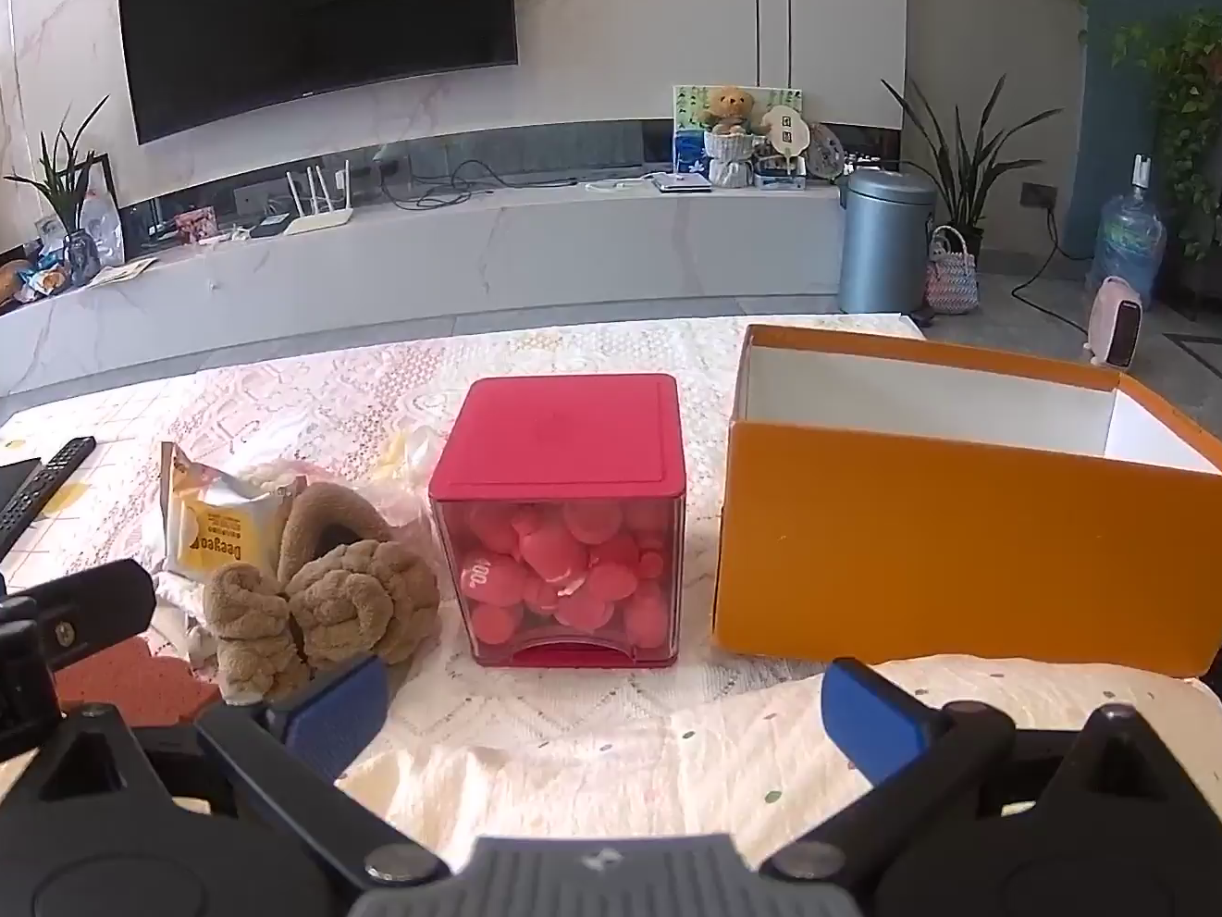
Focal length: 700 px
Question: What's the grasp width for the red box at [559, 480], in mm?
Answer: 115

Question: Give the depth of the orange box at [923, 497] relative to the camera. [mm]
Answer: 274

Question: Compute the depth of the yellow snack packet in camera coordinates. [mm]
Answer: 358

